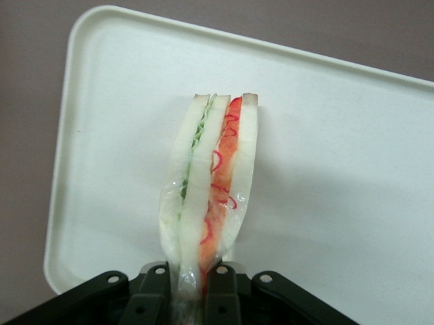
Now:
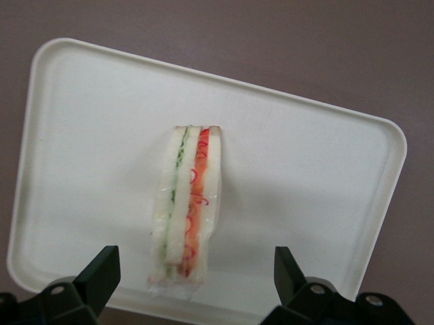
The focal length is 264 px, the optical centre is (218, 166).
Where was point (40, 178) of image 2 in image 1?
[77, 175]
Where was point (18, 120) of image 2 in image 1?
[54, 108]
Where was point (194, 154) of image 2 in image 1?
moved
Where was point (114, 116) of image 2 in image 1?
[162, 102]
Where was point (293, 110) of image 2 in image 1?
[390, 93]
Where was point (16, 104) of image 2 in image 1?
[52, 89]
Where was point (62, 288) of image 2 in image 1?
on the gripper
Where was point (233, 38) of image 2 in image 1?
out of view
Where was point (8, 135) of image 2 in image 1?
[43, 125]
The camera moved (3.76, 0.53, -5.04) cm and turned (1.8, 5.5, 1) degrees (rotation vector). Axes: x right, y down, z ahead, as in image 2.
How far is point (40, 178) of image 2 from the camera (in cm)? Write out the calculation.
Same point in image 1: (77, 175)
Lens distortion: small
Without the rotation = (77, 175) rotated by (-1.8, -5.5, -1) degrees = (43, 187)
Shift in y = 187 - 178 = 9 px, too small to triangulate
Estimated depth ≈ 27.4 cm
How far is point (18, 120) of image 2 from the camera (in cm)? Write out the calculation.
Same point in image 1: (54, 108)
Lens distortion: small
Without the rotation = (54, 108) rotated by (-1.8, -5.5, -1) degrees = (17, 116)
Shift in y = 116 - 120 = -4 px, too small to triangulate
Estimated depth ≈ 26.7 cm
